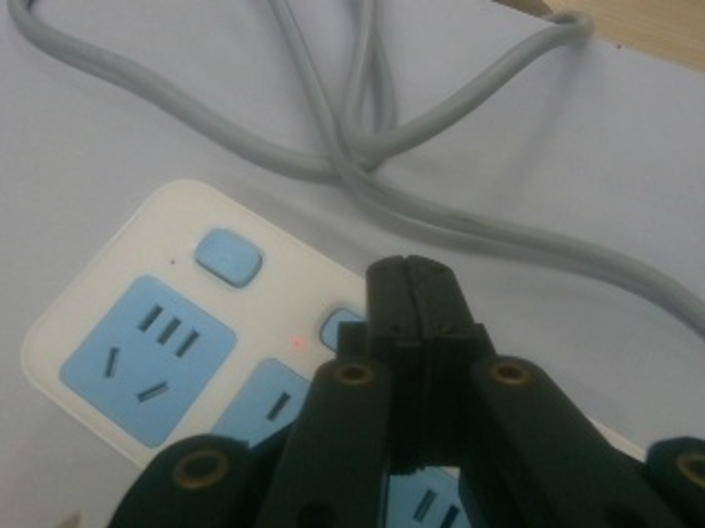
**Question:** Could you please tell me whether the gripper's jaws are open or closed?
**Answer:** They look closed.

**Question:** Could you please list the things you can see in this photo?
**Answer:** I can see a white and blue power strip, a grey cable, a pale surface and the black gripper.

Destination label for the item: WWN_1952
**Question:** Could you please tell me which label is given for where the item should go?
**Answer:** WWN_1952

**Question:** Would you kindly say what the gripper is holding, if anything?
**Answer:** The gripper does not appear to be holding anything.

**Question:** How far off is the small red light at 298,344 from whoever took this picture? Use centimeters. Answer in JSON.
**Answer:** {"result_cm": 12.6}

